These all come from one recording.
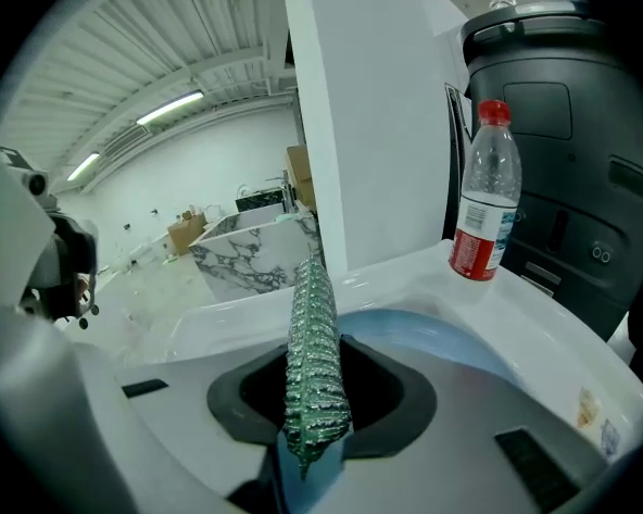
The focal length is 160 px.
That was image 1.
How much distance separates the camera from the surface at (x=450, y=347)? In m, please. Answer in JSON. {"answer_m": 0.13}
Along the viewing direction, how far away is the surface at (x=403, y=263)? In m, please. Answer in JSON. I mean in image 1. {"answer_m": 0.25}
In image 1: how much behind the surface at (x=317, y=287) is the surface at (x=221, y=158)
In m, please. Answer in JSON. {"answer_m": 2.80}
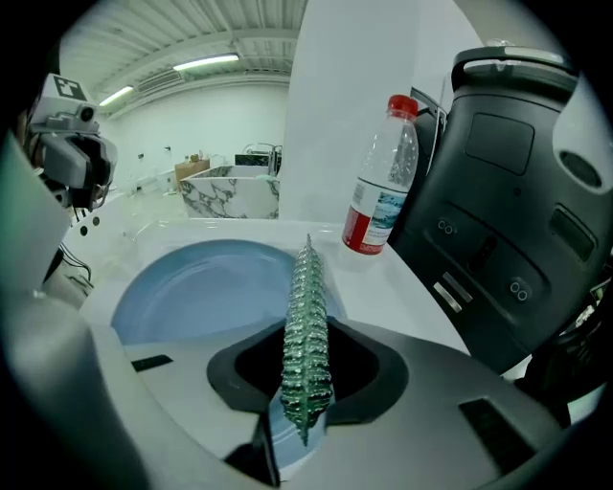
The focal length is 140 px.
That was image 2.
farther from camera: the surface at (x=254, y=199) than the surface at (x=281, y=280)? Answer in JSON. {"answer": true}
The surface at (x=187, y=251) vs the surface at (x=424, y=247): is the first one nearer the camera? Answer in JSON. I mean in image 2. {"answer": true}
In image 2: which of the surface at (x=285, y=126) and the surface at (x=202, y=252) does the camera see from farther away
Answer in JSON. {"answer": "surface at (x=285, y=126)"}
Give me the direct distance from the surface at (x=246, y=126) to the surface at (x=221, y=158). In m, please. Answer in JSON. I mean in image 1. {"answer_m": 0.85}
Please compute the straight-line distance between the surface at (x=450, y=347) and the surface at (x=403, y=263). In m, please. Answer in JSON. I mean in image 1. {"answer_m": 0.14}
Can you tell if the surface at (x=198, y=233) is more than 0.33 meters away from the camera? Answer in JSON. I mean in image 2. {"answer": false}
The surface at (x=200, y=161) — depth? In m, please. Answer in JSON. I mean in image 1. {"answer_m": 2.80}
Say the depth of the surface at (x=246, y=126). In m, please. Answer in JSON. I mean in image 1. {"answer_m": 2.70}
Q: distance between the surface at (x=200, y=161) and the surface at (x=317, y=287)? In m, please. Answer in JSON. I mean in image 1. {"answer_m": 4.34}
